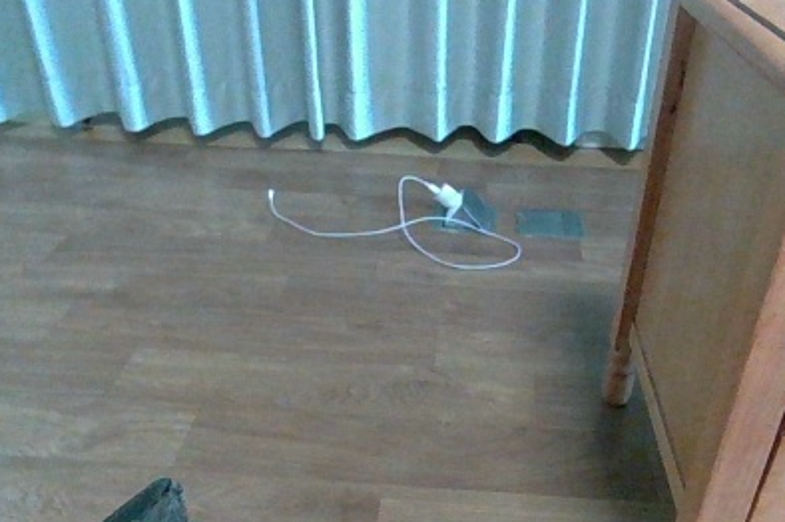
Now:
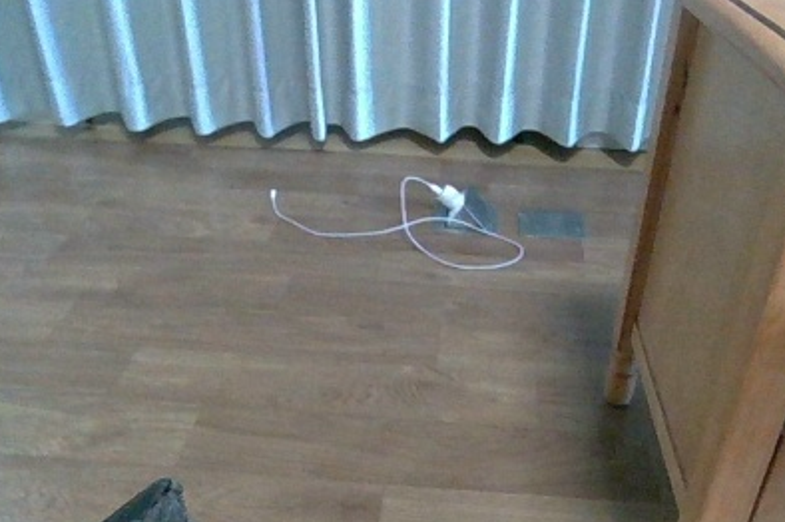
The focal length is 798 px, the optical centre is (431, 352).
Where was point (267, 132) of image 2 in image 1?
[265, 132]
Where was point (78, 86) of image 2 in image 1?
[75, 87]
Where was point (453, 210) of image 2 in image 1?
[451, 209]
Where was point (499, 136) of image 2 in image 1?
[496, 135]
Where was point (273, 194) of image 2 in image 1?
[271, 194]
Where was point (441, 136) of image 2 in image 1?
[439, 135]
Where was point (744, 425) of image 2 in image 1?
[741, 424]
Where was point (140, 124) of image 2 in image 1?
[137, 124]
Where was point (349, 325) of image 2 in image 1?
[347, 325]
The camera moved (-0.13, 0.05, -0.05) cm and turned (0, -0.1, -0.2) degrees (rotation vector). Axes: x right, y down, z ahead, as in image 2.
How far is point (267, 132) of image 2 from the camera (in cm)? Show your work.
Match in image 1: (265, 132)
Lens distortion: small
With the camera's turn undone = (265, 132) rotated by (0, 0.1, 0.2) degrees = (267, 132)
Disparity in x = 267 − 267 = 0 px, too small to triangulate
Estimated depth ≈ 175.9 cm
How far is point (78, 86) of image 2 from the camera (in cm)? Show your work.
Match in image 1: (75, 87)
Lens distortion: small
With the camera's turn undone = (75, 87) rotated by (0, 0.1, 0.2) degrees = (78, 86)
Disparity in x = 78 − 78 = 0 px, too small to triangulate
Estimated depth ≈ 173.3 cm
